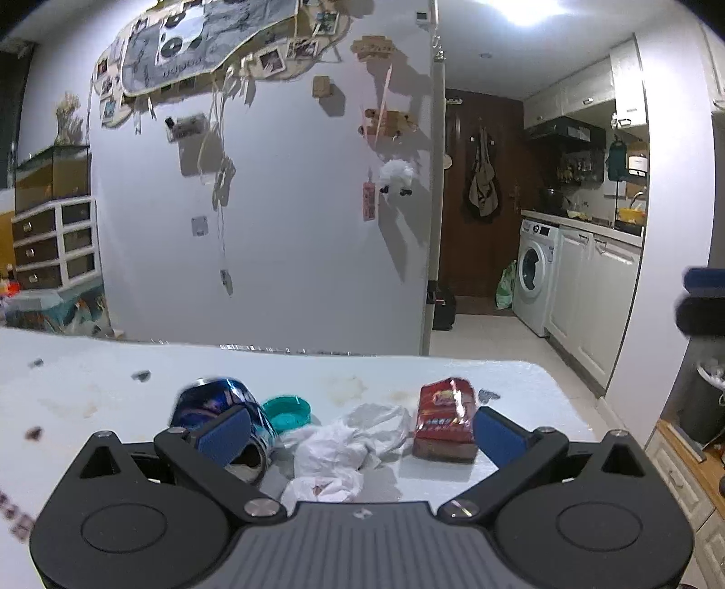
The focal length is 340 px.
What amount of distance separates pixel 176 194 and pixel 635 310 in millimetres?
1866

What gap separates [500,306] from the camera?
2.836 meters

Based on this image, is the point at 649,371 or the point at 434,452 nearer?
the point at 434,452

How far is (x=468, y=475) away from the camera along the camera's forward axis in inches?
9.59

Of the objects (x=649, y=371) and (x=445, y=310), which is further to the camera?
(x=445, y=310)

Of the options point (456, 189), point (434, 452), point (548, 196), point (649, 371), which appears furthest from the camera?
point (456, 189)

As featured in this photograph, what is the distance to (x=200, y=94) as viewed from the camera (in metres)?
0.714

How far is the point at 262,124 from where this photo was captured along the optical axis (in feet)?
2.484

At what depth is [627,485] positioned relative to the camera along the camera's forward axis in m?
0.049

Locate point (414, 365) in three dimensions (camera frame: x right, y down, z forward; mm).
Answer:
(64, 43, 408)

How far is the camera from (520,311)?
8.490ft

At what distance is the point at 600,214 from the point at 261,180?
94.89 inches

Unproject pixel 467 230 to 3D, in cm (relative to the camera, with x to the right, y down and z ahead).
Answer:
(92.5, -87.5, 278.3)

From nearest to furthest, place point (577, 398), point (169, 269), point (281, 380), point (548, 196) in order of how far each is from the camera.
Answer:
point (281, 380) < point (169, 269) < point (577, 398) < point (548, 196)

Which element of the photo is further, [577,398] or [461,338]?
[461,338]

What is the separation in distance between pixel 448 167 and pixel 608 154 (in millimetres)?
1373

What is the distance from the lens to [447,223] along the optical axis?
9.072ft

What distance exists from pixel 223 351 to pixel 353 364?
179 millimetres

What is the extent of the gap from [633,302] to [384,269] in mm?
1267

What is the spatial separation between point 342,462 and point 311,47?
3.161 ft

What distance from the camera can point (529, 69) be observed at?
158.0 centimetres

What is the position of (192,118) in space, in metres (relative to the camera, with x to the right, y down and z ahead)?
(-0.463, -0.578, 0.705)

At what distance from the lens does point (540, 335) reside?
7.427ft
